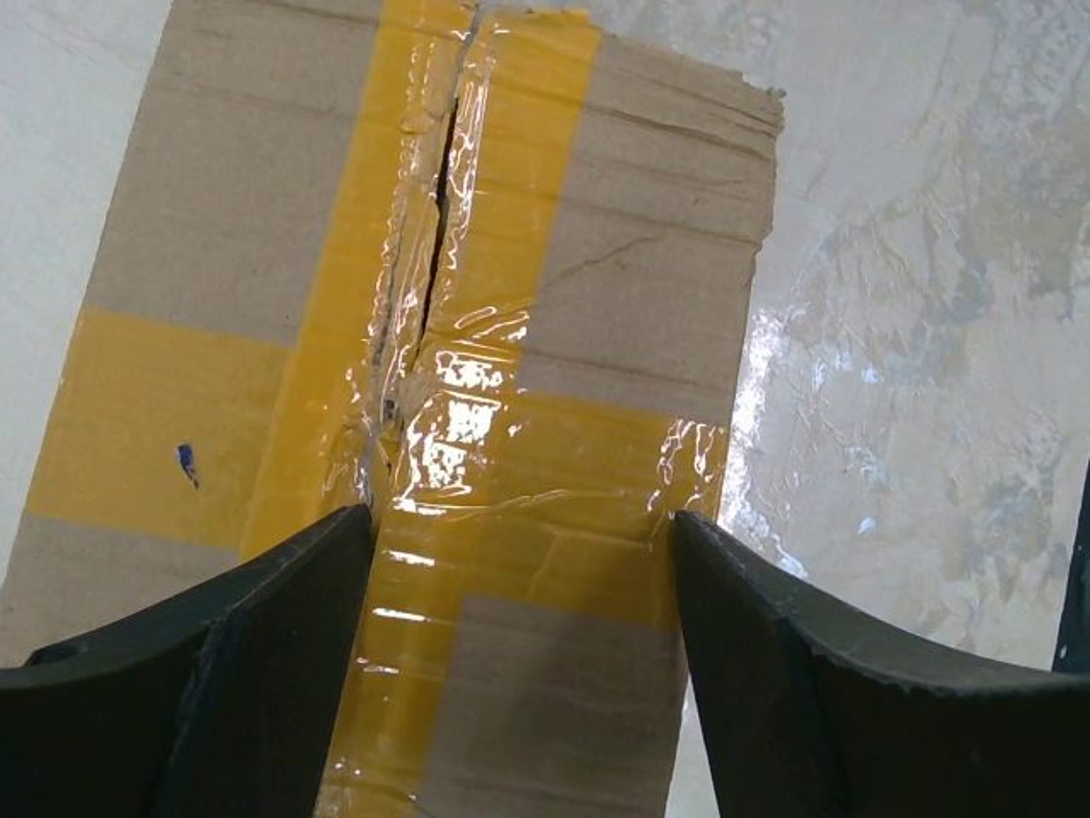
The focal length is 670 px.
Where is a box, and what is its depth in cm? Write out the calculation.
Pixel: (516, 237)
Edges: (73, 346), (725, 463)
Apparent size = sqrt((725 - 73)**2 + (463 - 346)**2) = 662 px
Actual size ~ 15.2 cm
Distance from the camera = focal length * actual size / apparent size = 670 * 15.2 / 662 = 15.4 cm
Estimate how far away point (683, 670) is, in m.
0.15
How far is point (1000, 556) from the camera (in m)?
0.34
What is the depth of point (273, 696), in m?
0.10
